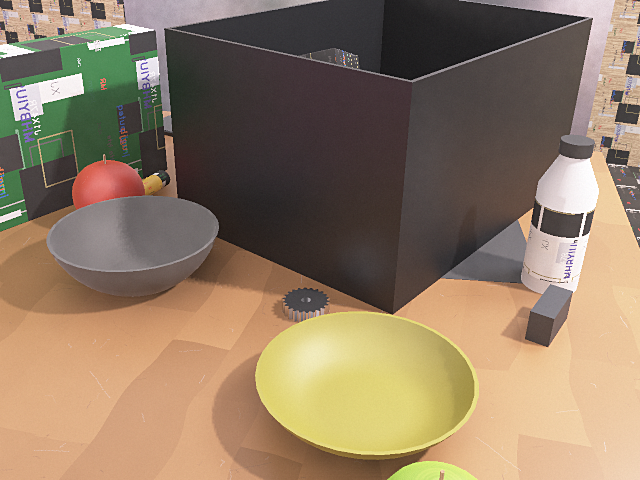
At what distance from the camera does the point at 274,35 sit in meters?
0.838

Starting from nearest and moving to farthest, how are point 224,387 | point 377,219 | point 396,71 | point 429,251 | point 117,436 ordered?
point 117,436, point 224,387, point 377,219, point 429,251, point 396,71

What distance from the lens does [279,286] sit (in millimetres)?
692

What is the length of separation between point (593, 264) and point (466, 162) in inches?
7.71

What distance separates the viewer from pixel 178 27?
722 millimetres

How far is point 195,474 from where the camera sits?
1.555 feet

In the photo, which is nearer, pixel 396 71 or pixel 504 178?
pixel 504 178

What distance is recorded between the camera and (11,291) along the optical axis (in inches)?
26.46

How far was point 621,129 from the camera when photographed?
3504 mm

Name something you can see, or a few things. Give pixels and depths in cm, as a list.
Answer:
- block [548,315]: 60.2 cm

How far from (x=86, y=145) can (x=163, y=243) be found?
7.47 inches

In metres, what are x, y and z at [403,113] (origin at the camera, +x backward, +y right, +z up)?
(-0.565, 0.068, 0.103)

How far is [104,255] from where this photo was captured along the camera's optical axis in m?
0.719

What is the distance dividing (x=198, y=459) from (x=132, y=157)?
1.679 feet

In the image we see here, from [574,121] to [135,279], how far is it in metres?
0.936

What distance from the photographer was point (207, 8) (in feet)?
4.326

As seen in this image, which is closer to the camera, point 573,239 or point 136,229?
point 573,239

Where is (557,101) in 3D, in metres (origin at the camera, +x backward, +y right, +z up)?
(-0.820, 0.280, 0.163)
